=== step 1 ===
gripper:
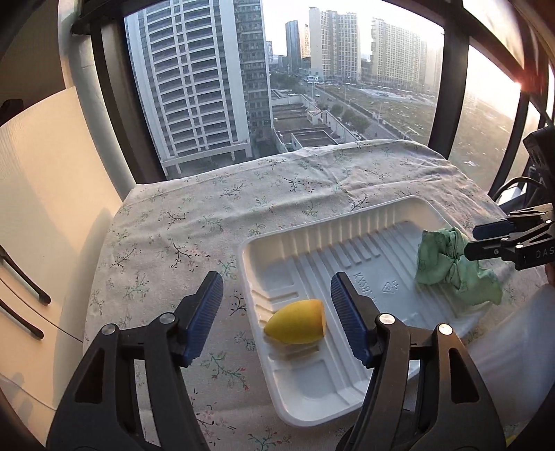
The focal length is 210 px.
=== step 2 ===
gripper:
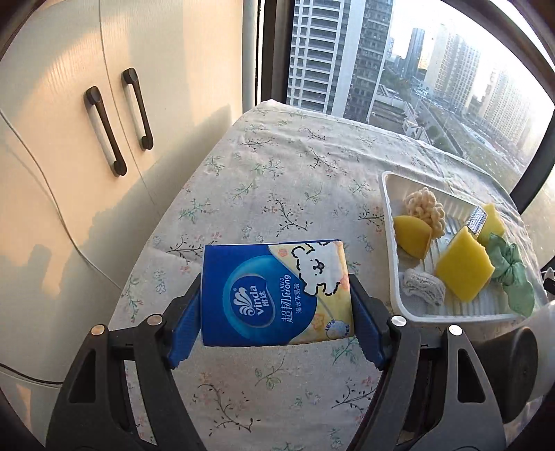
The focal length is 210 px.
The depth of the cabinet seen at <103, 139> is 187 millimetres.
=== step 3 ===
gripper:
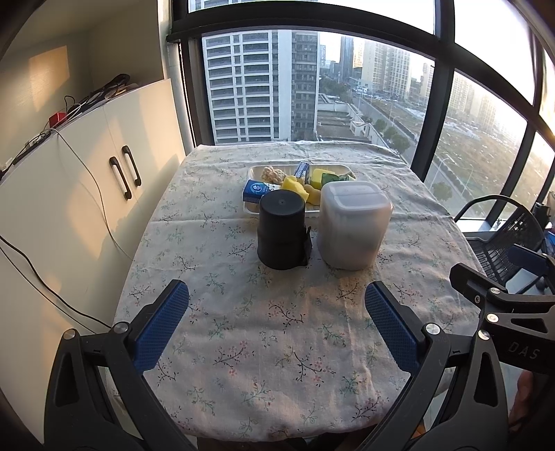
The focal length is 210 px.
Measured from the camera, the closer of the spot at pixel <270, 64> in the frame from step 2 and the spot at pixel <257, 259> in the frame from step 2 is the spot at pixel <257, 259> in the frame from step 2.
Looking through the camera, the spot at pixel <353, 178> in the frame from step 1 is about 356 millimetres away.
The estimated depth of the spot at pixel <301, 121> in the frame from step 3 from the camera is 999 millimetres.
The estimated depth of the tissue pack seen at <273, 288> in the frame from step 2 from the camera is 94 millimetres.
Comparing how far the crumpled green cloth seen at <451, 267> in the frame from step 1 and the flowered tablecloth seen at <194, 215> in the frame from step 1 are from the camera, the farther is the flowered tablecloth.
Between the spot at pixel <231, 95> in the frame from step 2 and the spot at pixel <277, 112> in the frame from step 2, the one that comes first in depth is the spot at pixel <277, 112> in the frame from step 2.
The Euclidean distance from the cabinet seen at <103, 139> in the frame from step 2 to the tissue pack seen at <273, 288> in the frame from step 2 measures 267 millimetres.
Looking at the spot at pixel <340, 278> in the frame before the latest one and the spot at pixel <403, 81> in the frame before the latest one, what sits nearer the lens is the spot at pixel <340, 278> in the frame before the latest one.
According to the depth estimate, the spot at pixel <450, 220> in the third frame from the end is 268 millimetres from the camera.
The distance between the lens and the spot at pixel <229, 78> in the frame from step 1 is 540 millimetres.
